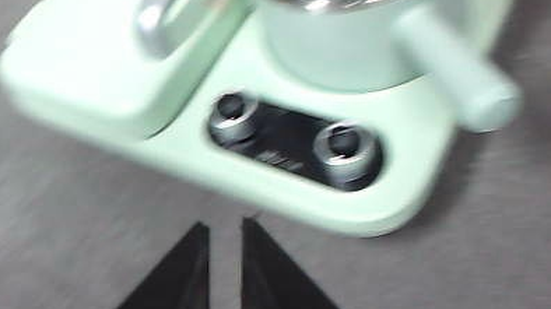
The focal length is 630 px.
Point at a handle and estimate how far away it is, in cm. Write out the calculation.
Position in the image: (485, 99)
Edge pixels: (398, 22), (508, 122)
Apparent span = √((508 − 398)² + (122 − 22)²) = 149 px
Real span ≈ 8.6 cm
Distance from the camera = focal length × real span ÷ apparent span = 630 × 8.6 ÷ 149 = 36.4 cm
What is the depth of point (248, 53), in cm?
48.8
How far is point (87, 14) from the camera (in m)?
0.519
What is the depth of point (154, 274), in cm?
9.9
